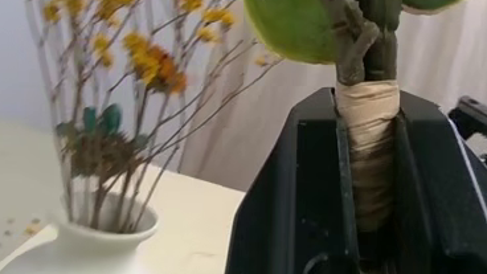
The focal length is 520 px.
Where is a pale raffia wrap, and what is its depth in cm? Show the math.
Position in the image: (367, 105)
Endpoints: (367, 82), (367, 230)
Size in pixels = 230 − 82 = 148 px
True size ≈ 2.3 cm
Distance from the camera = focal length × true size / size in pixels = 520 × 2.3 / 148 = 8.1 cm
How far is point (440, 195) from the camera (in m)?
0.066
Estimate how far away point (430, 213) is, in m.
0.064
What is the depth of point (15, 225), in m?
0.470
